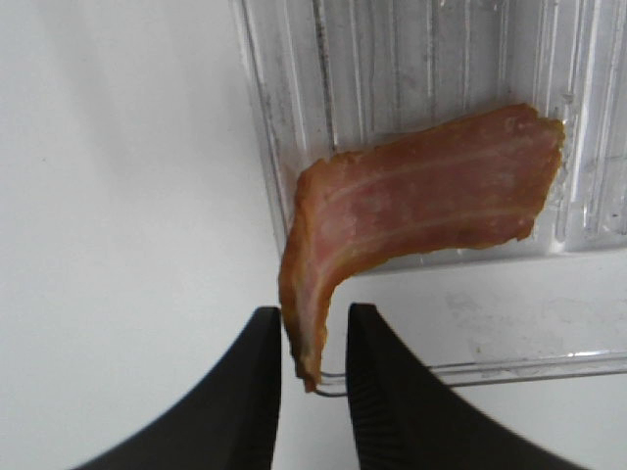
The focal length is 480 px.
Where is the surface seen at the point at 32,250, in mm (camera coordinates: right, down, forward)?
(-102, 13, 179)

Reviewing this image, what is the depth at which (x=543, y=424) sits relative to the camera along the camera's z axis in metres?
0.219

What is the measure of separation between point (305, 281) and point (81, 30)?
0.328ft

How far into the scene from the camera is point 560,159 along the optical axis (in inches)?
6.16

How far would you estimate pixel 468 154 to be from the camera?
0.156m

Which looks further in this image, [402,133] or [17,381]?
[17,381]

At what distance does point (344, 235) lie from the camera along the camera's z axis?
161 mm

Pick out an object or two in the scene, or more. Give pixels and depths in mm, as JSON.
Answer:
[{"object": "bacon strip", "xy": [431, 195], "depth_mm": 161}]

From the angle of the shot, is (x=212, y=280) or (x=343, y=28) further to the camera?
(x=212, y=280)

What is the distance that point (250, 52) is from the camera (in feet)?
0.484

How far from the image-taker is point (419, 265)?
181mm

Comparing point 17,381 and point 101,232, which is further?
point 17,381

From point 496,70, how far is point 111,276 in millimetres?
153

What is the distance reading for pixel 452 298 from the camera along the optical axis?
0.547 ft

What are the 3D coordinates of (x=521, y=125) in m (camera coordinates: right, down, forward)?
(0.065, -0.027, 0.152)

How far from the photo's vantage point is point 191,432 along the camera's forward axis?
2.68 inches

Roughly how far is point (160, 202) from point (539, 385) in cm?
17.4
